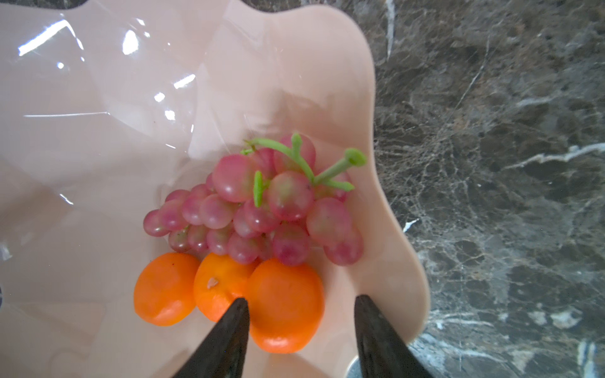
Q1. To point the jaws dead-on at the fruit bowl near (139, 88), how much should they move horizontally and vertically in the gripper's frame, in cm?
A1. left: 10 centimeters; up: 8 centimeters

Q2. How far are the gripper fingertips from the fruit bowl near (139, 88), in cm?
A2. 15 centimeters

